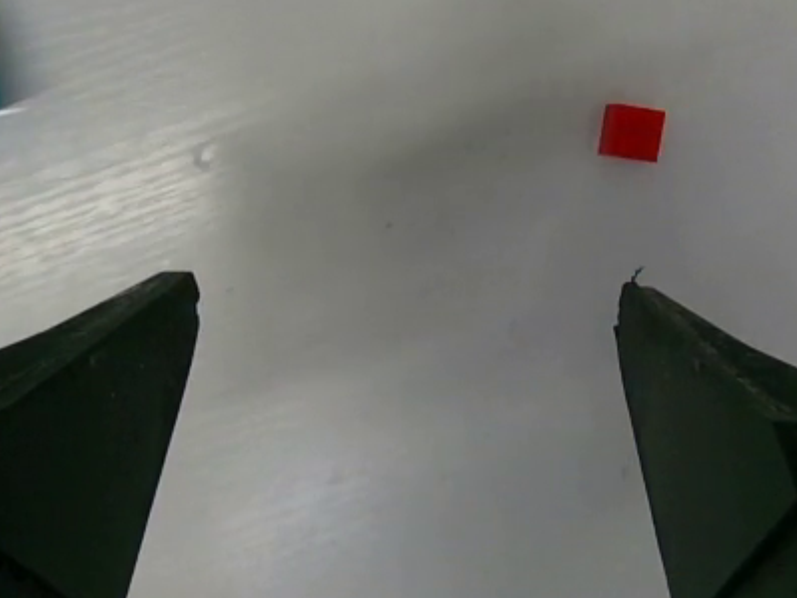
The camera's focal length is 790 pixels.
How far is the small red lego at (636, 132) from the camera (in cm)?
24.2
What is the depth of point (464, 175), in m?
0.24
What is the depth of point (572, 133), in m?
0.24
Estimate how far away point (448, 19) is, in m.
0.23
